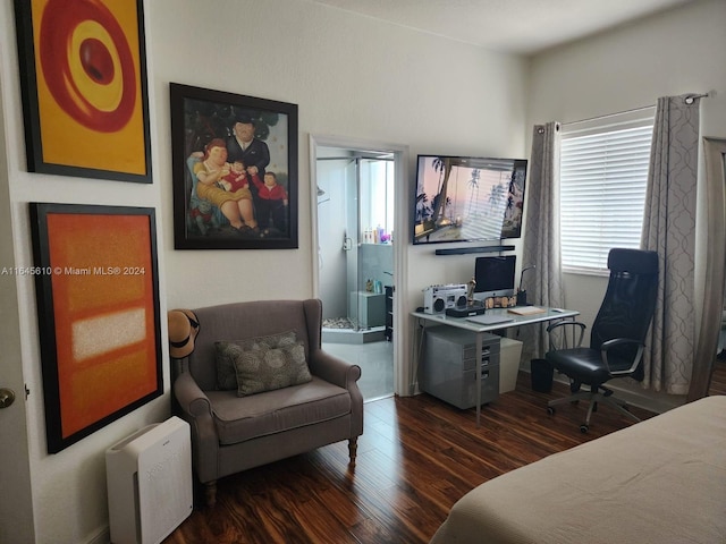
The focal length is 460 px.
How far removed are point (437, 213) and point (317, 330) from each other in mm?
1497

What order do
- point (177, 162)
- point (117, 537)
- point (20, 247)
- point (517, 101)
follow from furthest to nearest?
point (517, 101) → point (177, 162) → point (117, 537) → point (20, 247)

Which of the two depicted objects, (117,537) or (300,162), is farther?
(300,162)

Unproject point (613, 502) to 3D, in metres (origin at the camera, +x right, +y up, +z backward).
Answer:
(0.73, -0.68, -1.35)

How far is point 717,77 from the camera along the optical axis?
3211 mm

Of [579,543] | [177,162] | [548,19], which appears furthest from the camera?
[548,19]

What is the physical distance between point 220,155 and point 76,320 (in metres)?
1.43

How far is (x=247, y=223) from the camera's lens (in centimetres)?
310

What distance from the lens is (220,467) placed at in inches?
94.3

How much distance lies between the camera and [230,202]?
9.89ft

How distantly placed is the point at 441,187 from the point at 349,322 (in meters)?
2.65

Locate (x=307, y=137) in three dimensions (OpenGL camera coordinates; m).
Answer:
(-0.40, 0.97, -3.31)

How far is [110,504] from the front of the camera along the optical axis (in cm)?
205

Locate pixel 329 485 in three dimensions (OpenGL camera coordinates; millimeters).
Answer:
(-192, -1225, -2633)

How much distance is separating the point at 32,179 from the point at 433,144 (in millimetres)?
3015

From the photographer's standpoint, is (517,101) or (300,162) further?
(517,101)

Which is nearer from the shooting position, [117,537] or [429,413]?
[117,537]

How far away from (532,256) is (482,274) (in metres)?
0.72

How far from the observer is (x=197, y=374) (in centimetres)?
283

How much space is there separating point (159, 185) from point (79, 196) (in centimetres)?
62

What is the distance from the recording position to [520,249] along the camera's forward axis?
4.60 metres

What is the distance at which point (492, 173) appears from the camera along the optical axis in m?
4.15

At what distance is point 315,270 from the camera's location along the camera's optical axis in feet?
11.2
